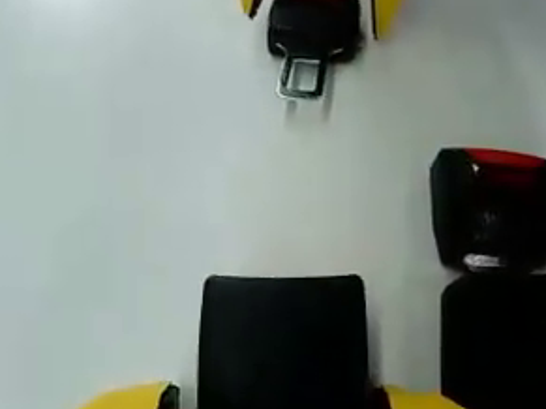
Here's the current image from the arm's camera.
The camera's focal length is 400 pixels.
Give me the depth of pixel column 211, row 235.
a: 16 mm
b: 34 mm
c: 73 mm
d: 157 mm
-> d
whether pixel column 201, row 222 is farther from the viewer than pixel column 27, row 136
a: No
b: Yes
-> a
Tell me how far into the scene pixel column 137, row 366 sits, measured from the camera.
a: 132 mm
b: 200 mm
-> a
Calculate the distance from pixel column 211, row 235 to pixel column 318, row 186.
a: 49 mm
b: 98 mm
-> a
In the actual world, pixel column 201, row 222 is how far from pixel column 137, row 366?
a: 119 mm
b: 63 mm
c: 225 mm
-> b
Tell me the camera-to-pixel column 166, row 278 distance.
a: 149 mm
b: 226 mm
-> a
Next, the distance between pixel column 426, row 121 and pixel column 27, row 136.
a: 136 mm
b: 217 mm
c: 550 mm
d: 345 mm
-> b
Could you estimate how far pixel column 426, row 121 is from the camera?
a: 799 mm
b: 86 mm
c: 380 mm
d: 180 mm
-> d
